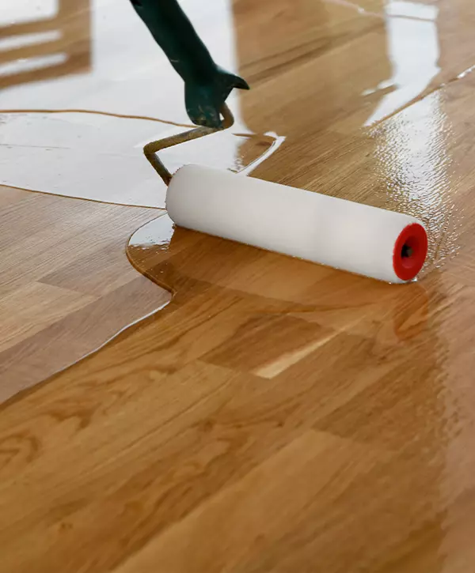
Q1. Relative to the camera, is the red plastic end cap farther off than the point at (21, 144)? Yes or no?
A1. no

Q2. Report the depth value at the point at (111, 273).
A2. Its depth is about 1.33 metres.

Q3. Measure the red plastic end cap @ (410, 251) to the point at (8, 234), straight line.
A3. My estimate is 0.37 metres.

